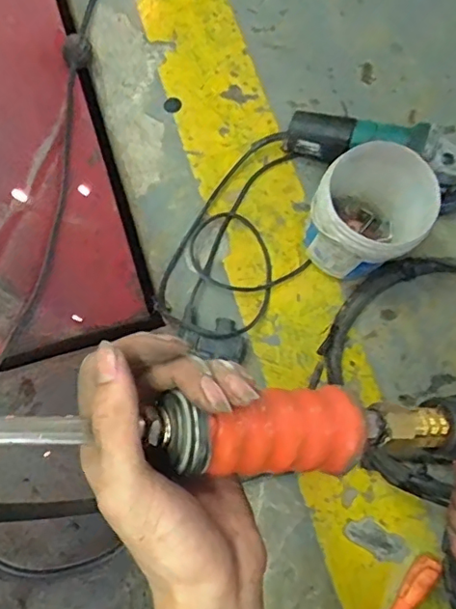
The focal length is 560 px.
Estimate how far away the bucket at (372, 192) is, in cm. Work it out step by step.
Edge pixels: (367, 142), (367, 275)
Real span ≈ 18.0 cm
Apparent span = 275 − 142 = 133 px
Depth = focal length × real span ÷ apparent span = 560 × 18.0 ÷ 133 = 75.8 cm
